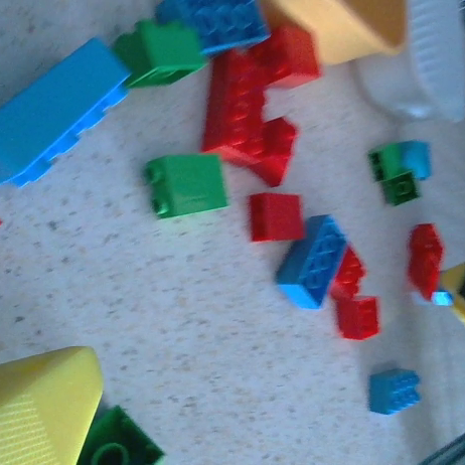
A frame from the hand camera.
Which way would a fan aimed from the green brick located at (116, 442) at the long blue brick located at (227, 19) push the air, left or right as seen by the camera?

right

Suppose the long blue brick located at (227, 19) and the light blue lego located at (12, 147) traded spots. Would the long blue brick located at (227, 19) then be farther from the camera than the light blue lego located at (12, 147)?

no

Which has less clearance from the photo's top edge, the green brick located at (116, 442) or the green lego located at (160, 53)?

the green lego

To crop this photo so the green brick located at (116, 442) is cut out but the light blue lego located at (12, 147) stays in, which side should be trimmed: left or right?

right

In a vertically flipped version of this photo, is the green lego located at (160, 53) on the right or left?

left

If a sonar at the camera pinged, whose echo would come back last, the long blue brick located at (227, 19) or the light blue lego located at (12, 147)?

the long blue brick

